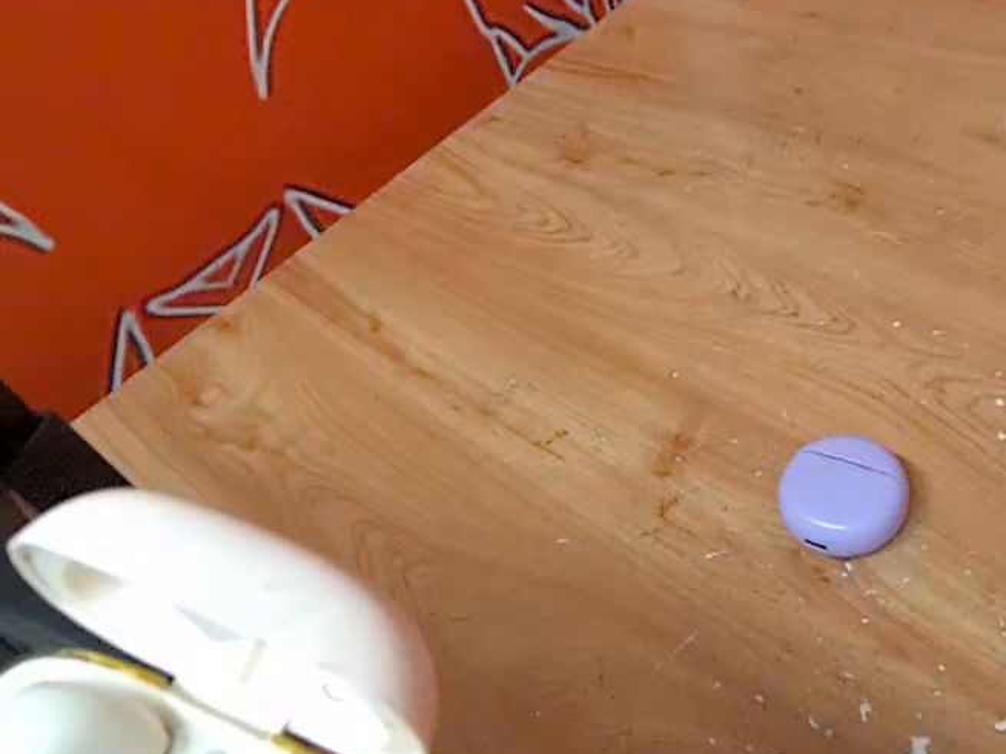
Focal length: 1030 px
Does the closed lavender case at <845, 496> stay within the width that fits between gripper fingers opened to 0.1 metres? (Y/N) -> Y
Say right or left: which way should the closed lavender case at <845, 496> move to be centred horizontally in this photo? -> left
